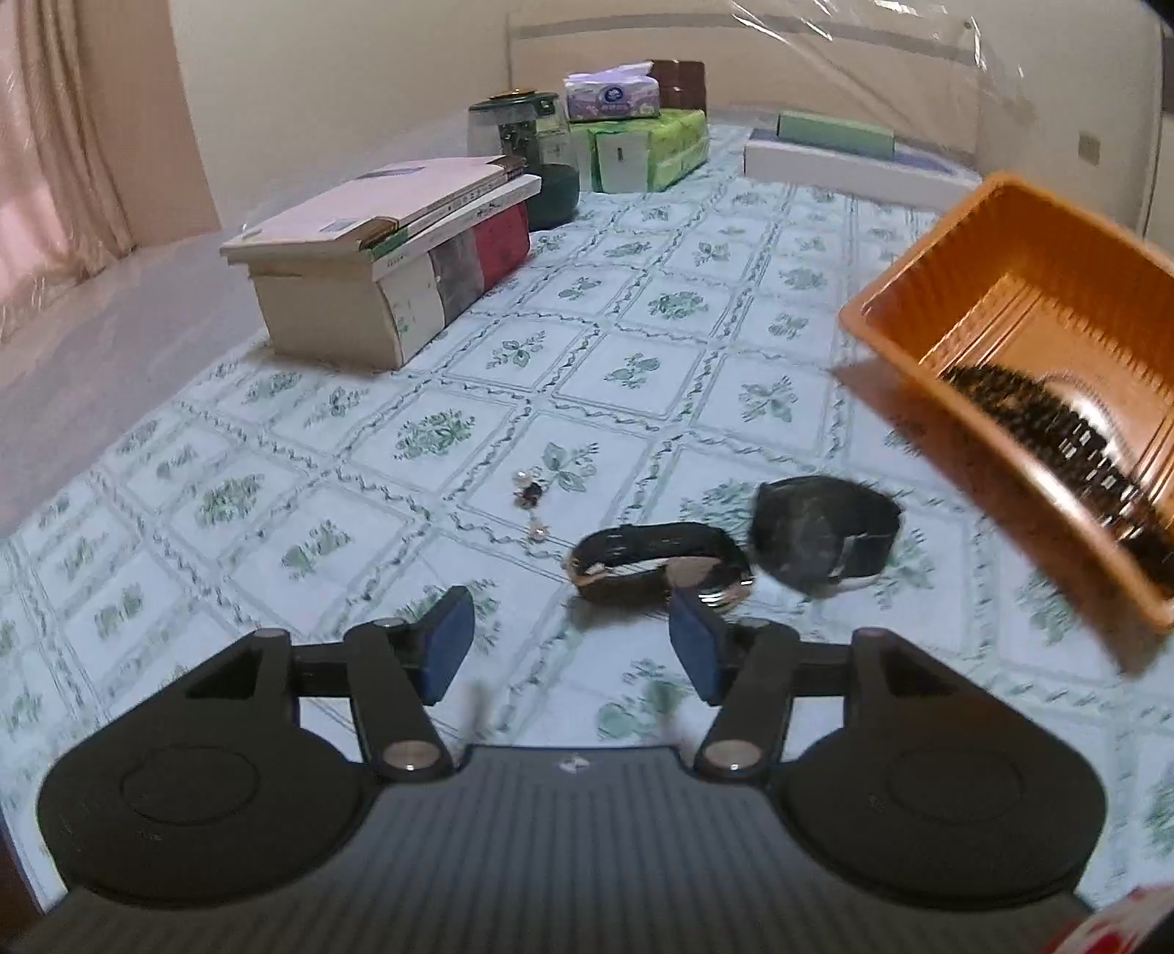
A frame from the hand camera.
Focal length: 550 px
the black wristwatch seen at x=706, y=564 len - 6.8 cm
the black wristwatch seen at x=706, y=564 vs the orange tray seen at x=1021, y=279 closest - The black wristwatch
